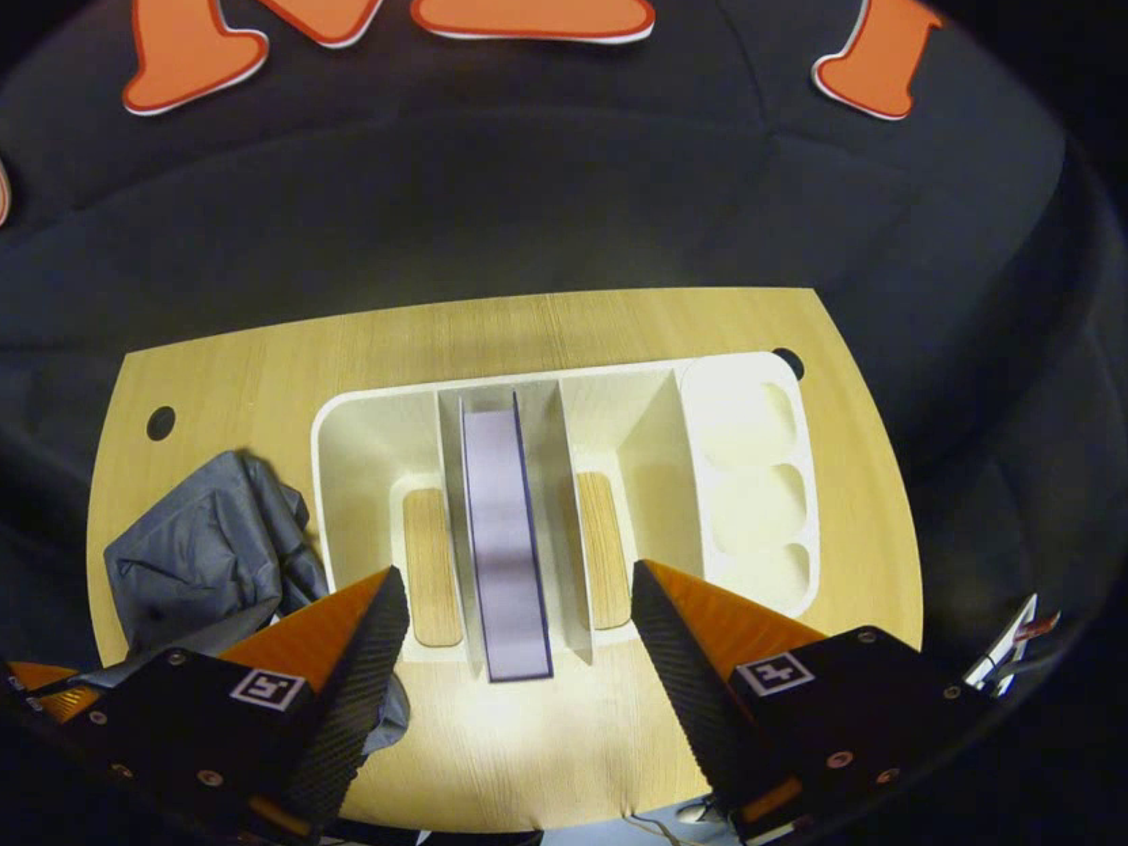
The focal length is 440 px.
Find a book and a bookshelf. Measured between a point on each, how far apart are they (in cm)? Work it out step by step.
Book: pixel (504, 538), depth ≈ 19.2 cm
Bookshelf: pixel (363, 425), depth ≈ 31.3 cm
Gap across the image ≈ 11.6 cm
Depth gap = 31.3 - 19.2 = 12.1 cm
Total distance = √(gap across the image² + depth gap²) = √(11.6² + 12.1²) = 16.8 cm
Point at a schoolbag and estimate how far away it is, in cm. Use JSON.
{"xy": [207, 554], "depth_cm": 33.9}
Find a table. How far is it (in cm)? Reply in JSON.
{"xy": [498, 334], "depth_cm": 52.5}
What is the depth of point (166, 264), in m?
0.352
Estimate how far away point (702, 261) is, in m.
0.484
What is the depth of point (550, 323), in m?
0.529
